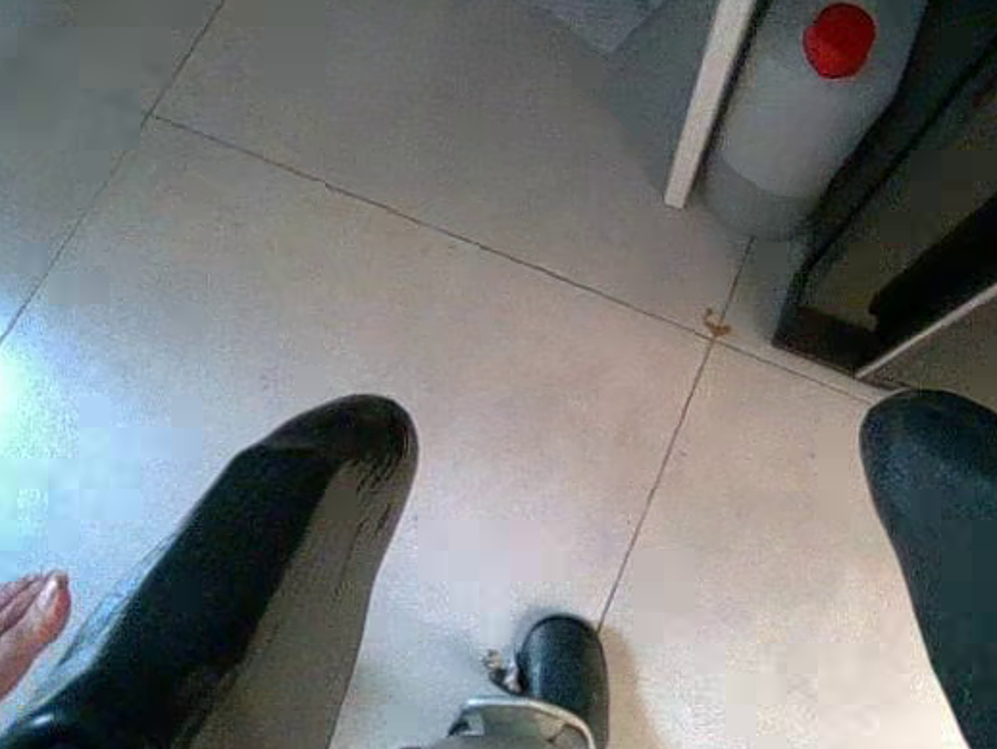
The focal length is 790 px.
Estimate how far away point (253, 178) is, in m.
0.710
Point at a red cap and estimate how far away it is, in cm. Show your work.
Pixel: (822, 66)
Edges: (815, 16), (864, 65)
Apparent span = sqrt((864 - 815)^2 + (65 - 16)^2) = 69 px
Physical span: about 4.3 cm
Depth = focal length * physical span / apparent span = 790 * 4.3 / 69 = 49.2 cm
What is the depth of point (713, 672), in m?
0.612
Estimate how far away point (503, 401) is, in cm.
66.0
